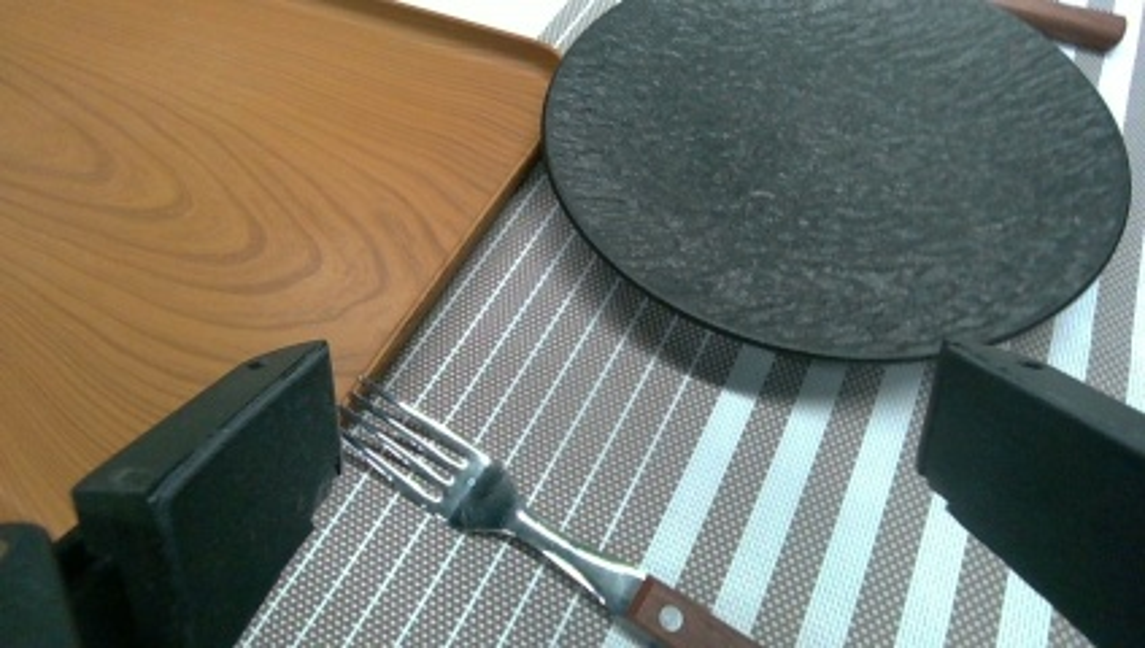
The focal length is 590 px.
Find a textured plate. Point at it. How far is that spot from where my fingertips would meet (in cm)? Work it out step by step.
Where the fingertips would meet: pixel (617, 357), depth ≈ 11.2 cm
Textured plate: pixel (841, 166), depth ≈ 22.5 cm
Forward = object depth - fingertip depth = 22.5 - 11.2 = 11.3 cm
Right of the fingertips ≈ 9.5 cm
Down from the fingertips ≈ -6.7 cm
Straight-line distance = √(forward² + right² + down²) = √(11.3² + 9.5² + (-6.7)²) = 16.2 cm
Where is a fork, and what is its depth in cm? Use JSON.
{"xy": [430, 465], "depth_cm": 18.7}
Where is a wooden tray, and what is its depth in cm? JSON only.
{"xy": [268, 152], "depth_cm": 25.9}
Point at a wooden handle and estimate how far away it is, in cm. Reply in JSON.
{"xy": [1086, 28], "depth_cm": 25.7}
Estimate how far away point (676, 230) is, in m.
0.207
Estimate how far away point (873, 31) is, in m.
0.256
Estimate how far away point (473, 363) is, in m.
0.205
